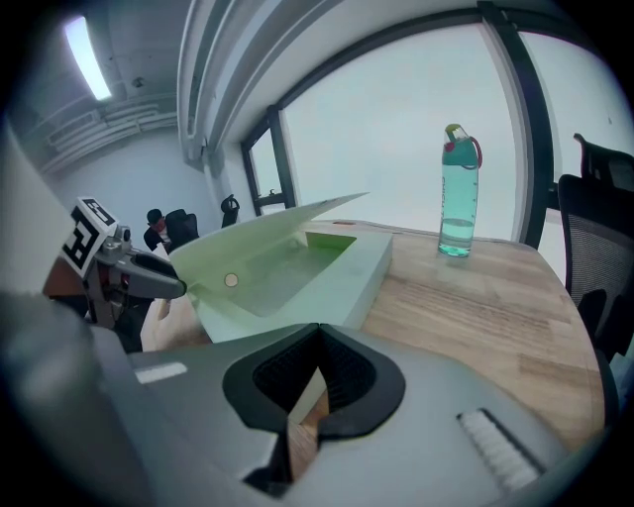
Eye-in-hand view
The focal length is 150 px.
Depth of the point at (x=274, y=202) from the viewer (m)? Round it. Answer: ~1.68m.
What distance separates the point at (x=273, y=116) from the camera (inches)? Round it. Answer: ~41in.
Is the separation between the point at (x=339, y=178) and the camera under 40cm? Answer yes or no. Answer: No.
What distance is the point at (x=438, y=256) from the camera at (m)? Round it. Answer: ~0.27m.
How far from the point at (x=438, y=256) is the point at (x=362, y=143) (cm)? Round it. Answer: ~80cm.
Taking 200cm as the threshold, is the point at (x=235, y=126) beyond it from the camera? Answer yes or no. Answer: No.
